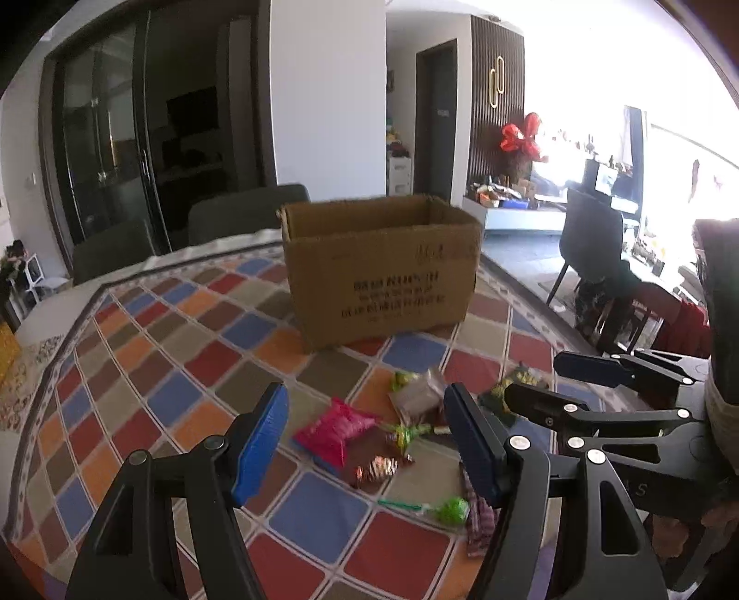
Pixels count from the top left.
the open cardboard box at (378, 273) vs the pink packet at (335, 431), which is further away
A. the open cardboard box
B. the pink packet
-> A. the open cardboard box
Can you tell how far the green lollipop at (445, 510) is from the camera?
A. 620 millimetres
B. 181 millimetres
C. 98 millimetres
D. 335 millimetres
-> B. 181 millimetres
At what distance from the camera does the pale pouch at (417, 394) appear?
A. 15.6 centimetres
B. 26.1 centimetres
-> B. 26.1 centimetres
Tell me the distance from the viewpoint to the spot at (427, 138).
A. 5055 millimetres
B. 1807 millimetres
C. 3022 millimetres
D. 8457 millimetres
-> C. 3022 millimetres
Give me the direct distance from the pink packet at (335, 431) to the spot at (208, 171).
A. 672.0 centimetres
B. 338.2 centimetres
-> B. 338.2 centimetres
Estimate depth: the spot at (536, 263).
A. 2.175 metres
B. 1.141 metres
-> A. 2.175 metres
